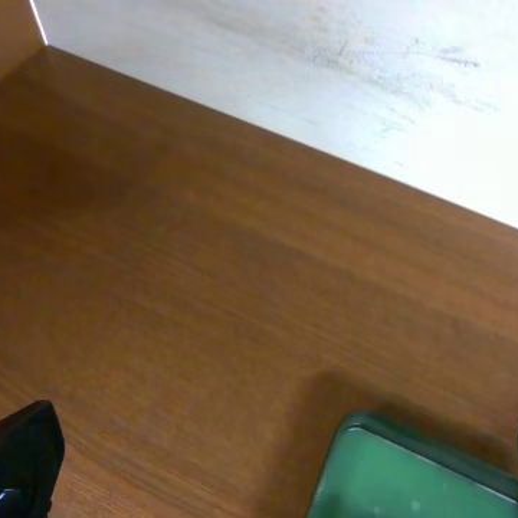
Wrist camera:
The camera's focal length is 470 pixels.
To point the jaws dead-on at the green tray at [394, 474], how much should they move horizontally and vertically in the tool frame in meters?
0.084 right, 0.261 down

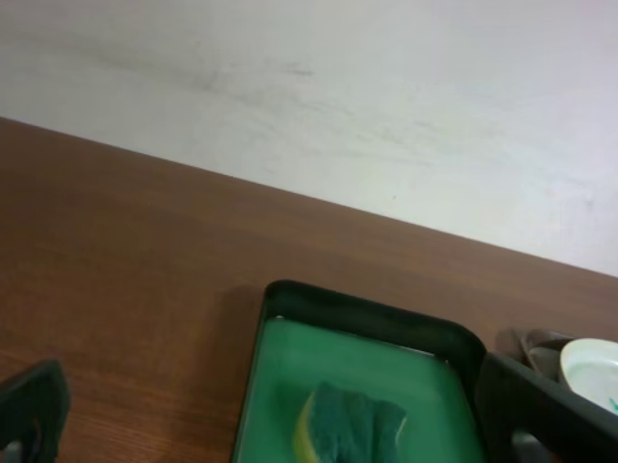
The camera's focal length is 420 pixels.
To point the jaws dead-on at the green sponge, how much should they move horizontally and vertically in the tool frame in meters?
0.047 right, 0.150 down

